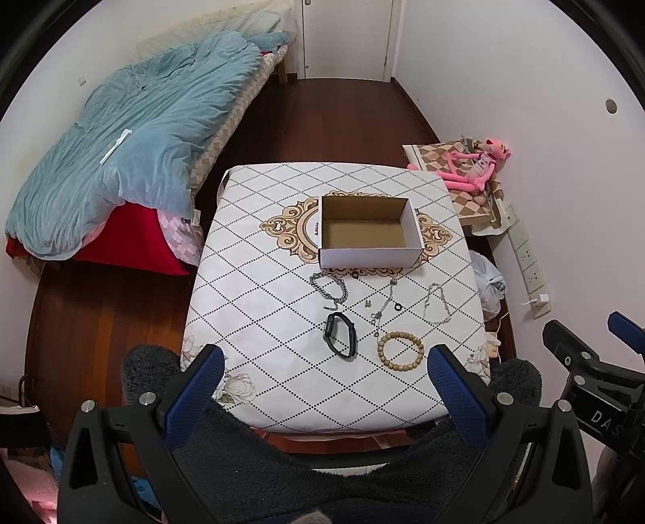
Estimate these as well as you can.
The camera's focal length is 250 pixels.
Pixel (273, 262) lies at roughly 47 centimeters from the camera.
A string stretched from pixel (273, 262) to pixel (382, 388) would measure 30 centimeters.
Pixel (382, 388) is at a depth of 37 centimeters.
